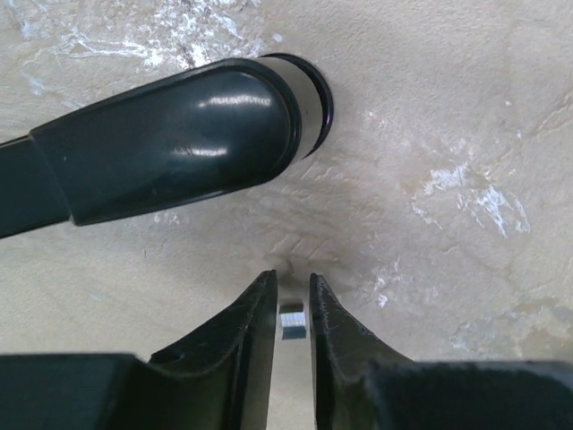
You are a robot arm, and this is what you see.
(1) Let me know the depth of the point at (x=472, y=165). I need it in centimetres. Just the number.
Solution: 13.7
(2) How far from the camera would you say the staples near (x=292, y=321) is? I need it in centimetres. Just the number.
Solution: 15.7
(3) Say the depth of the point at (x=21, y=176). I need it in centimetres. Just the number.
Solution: 10.2
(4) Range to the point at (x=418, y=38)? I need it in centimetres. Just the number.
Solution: 12.7
